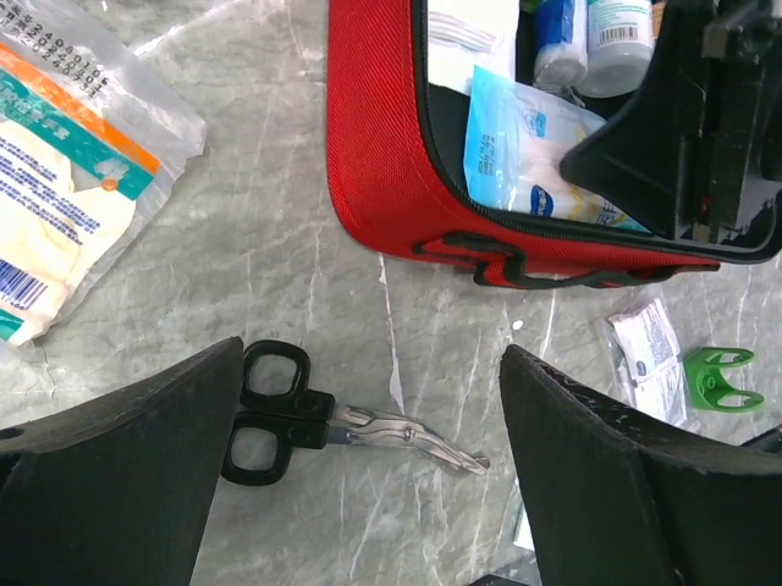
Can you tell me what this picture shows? A gripper's black fingers frame a gray marbled surface with black-handled scissors, an open red case of supplies, some plastic packets and a small green plastic item.
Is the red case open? Yes, the red case is open and its contents can be seen.
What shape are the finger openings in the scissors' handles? They are rounded, elongated loops.
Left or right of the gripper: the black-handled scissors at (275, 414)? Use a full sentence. With the gripper as reference, the black-handled scissors at (275, 414) sits to the left.
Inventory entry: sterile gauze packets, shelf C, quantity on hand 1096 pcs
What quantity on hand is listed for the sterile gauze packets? The listed quantity on hand is 1096 pcs.
